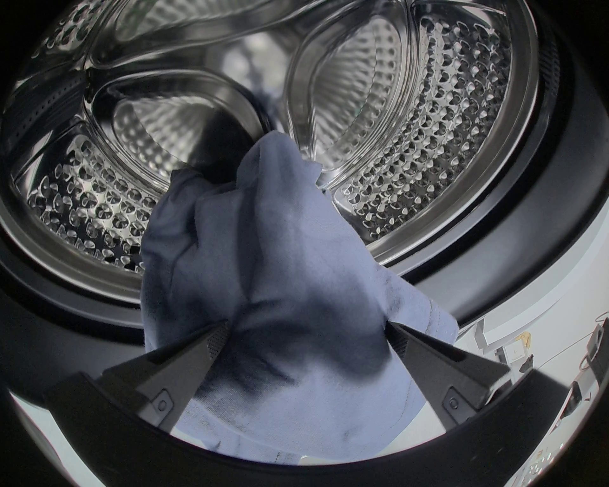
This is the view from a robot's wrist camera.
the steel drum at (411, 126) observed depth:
202 millimetres.
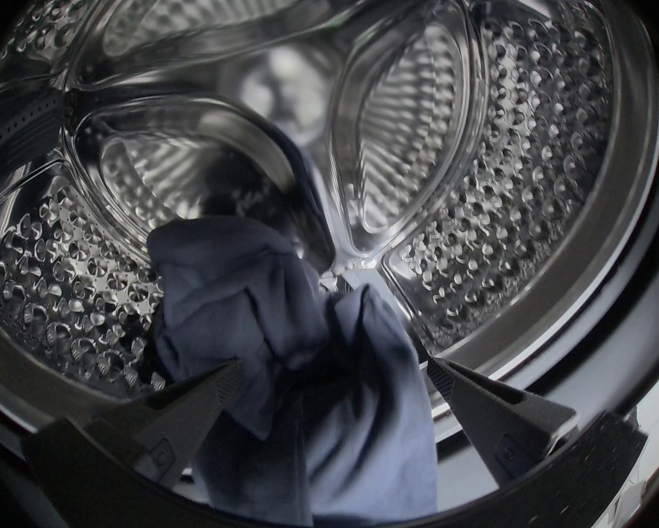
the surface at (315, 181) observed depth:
209 millimetres.
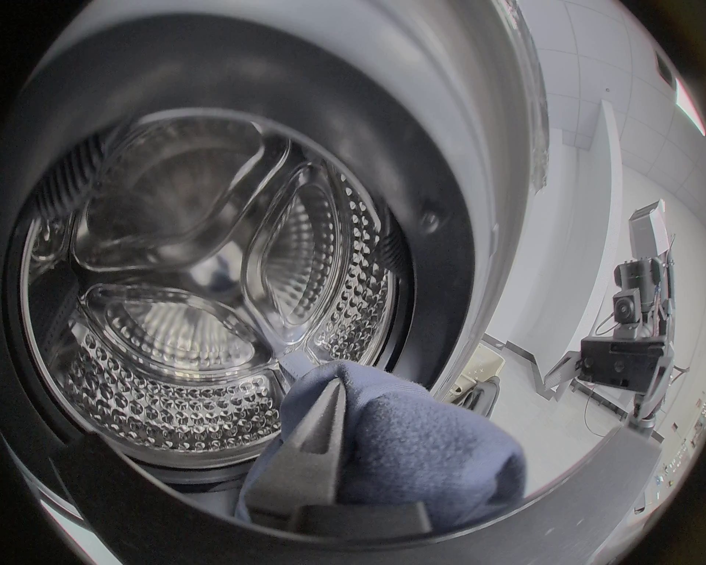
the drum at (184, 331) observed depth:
262 millimetres.
